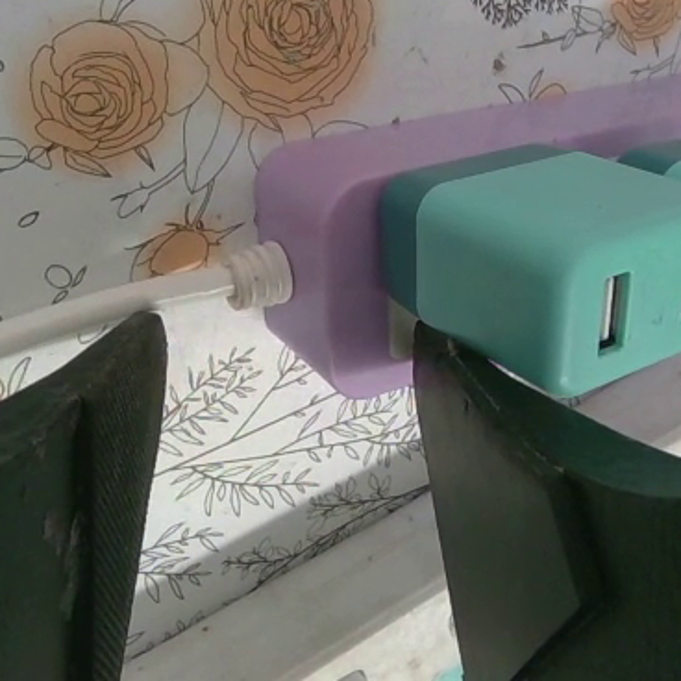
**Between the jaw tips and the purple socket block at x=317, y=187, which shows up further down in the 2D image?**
the jaw tips

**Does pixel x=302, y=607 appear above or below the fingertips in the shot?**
below

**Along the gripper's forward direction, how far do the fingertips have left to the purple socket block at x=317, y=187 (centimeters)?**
1.4 cm

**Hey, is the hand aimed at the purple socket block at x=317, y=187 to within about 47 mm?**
yes

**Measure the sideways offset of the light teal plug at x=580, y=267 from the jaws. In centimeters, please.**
right 4.0 cm

